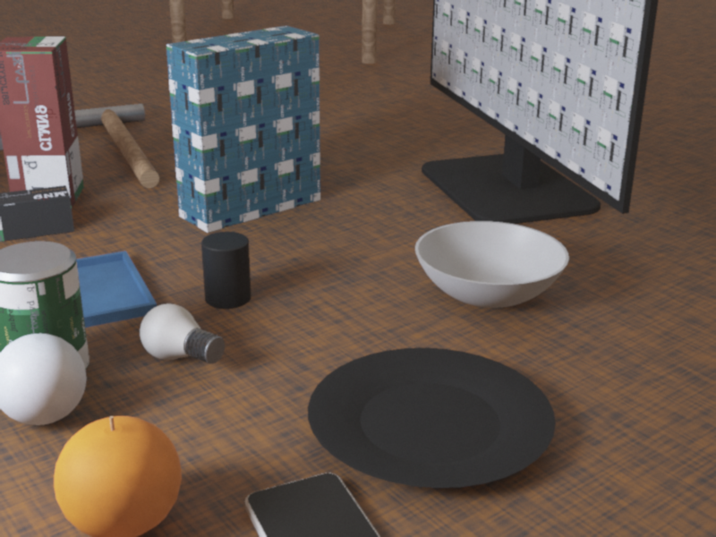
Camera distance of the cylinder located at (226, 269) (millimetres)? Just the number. 943
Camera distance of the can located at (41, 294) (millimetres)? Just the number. 788
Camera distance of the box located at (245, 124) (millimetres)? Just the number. 1116
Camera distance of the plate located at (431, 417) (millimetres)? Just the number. 788
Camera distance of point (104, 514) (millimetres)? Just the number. 621
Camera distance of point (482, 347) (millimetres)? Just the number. 899
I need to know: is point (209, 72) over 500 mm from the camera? Yes.
